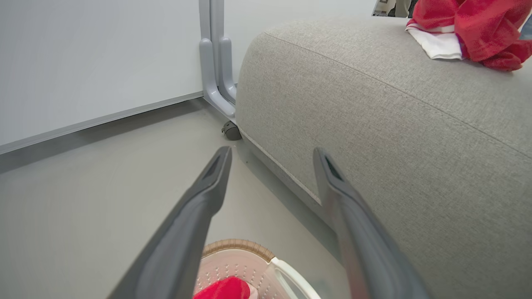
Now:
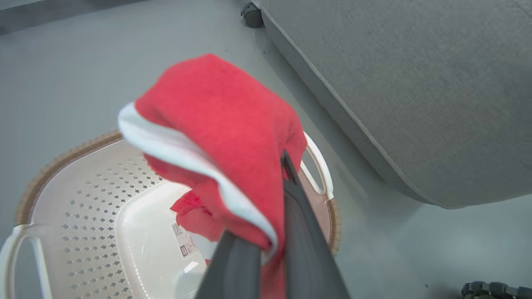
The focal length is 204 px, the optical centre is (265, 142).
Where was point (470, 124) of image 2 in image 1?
[467, 235]
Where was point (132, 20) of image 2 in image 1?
[118, 150]
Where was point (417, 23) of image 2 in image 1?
[380, 145]
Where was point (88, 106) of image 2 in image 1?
[62, 251]
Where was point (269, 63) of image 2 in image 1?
[253, 171]
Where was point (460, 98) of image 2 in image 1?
[447, 210]
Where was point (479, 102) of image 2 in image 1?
[466, 213]
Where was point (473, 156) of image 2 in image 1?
[484, 266]
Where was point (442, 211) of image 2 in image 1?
out of view
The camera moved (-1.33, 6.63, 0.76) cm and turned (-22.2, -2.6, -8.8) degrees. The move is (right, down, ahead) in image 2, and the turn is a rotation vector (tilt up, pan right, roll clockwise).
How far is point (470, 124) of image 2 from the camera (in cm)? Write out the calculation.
In image 1: (467, 235)
Lens distortion: too large to triangulate
Depth by eye ≈ 21.3 cm
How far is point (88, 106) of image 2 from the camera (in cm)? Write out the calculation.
In image 1: (62, 251)
Lens distortion: too large to triangulate
Depth by eye ≈ 38.5 cm
